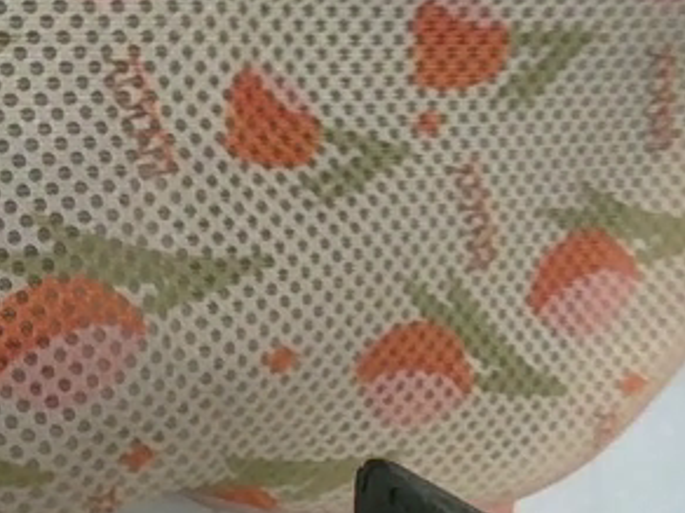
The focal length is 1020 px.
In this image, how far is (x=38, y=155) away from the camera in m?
0.156

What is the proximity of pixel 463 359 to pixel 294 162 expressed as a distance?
5.6 centimetres

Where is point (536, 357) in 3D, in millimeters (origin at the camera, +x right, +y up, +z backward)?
(38, -21, -224)

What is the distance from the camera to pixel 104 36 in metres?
0.164

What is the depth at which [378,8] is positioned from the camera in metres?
0.199

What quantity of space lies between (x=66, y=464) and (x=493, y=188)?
0.336ft

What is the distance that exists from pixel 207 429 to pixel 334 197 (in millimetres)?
48

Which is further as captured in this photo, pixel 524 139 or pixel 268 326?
pixel 524 139

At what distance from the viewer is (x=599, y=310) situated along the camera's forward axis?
0.233 m

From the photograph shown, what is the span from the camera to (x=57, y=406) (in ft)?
0.511

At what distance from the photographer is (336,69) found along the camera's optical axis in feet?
0.635

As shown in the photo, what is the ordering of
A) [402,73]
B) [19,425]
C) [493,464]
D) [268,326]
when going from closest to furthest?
[19,425], [268,326], [402,73], [493,464]

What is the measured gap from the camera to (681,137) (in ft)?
0.796

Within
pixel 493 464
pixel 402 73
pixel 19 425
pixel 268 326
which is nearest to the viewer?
pixel 19 425

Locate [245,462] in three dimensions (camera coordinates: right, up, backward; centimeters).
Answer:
(-1.8, -3.8, -18.8)

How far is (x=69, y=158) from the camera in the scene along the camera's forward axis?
15.9 cm

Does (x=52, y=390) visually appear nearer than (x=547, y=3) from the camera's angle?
Yes

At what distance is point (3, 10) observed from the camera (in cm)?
15.6

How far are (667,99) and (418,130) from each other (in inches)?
2.52

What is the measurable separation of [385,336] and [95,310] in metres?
0.062

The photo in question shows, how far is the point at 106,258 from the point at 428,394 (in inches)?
3.01

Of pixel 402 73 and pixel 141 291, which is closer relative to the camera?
pixel 141 291

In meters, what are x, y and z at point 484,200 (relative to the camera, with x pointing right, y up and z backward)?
(0.026, 0.010, -0.213)
